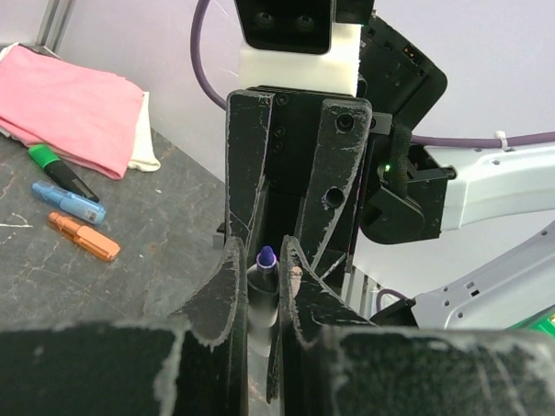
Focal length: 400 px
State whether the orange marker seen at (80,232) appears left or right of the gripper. Aligning the TCP with the orange marker seen at (80,232) requires a shift to the left.
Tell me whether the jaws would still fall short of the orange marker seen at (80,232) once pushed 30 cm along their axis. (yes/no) no
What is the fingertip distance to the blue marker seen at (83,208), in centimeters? Distance from the claw tips to the blue marker seen at (83,208) is estimated at 38.0 cm.
